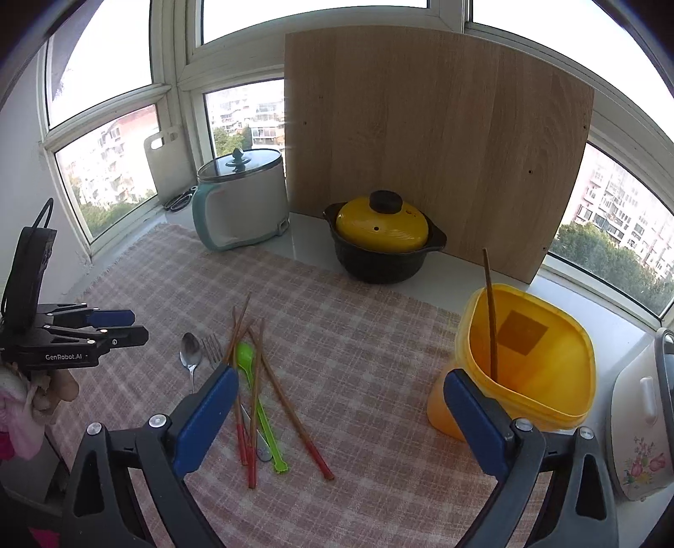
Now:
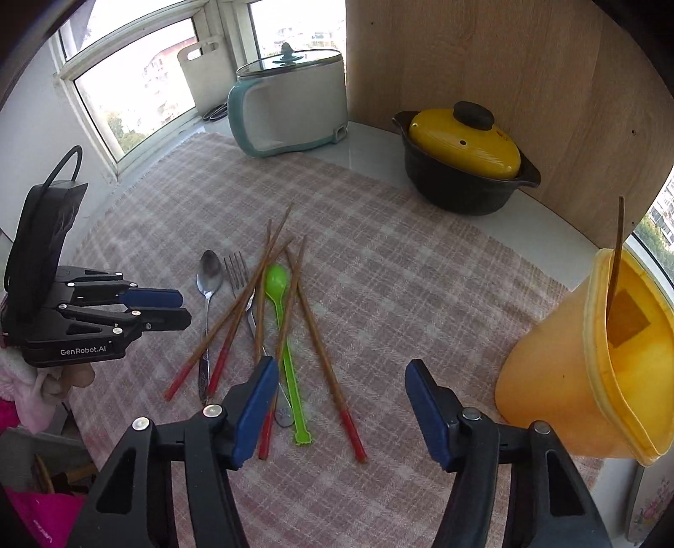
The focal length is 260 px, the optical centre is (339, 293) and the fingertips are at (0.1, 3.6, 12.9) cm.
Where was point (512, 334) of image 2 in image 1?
[435, 368]
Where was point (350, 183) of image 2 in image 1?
[293, 272]
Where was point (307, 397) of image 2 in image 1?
[279, 437]
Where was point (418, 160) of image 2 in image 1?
[343, 248]
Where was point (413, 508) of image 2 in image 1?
[381, 511]
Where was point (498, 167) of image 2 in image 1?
[409, 241]
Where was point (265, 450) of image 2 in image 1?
[253, 481]
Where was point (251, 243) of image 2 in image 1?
[221, 326]
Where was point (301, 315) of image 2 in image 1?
[267, 378]
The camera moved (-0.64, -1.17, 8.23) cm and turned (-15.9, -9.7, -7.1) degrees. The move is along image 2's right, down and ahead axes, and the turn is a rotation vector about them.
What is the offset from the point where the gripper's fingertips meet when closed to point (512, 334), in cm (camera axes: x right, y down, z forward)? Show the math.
Same point in image 1: (435, 368)
Lens distortion: too large to triangulate
Estimated depth: about 21.4 cm
Right of the camera: about 17.3 cm
Down from the camera: about 4.1 cm
From the fingertips = (right, down, depth) - fingertips = (17.3, 4.1, 21.4) - (0.1, 3.6, 12.9) = (17.2, 0.5, 8.5) cm
Between the fingers? no
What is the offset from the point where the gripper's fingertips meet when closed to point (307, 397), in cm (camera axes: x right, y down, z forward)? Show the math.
Same point in image 1: (279, 437)
Lens distortion: too large to triangulate
Estimated depth: about 20.4 cm
Right of the camera: about -2.7 cm
Down from the camera: about 8.7 cm
From the fingertips = (right, down, depth) - fingertips = (-2.7, 8.7, 20.4) - (0.1, 3.6, 12.9) = (-2.8, 5.1, 7.5) cm
Between the fingers? no
